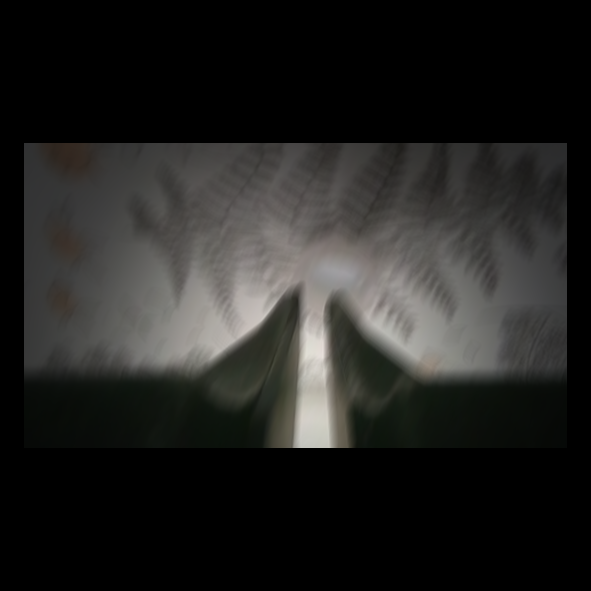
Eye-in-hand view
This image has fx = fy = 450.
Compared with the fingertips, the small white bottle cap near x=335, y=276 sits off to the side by 8 mm right.
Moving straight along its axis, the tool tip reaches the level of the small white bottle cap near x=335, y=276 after 16 mm.
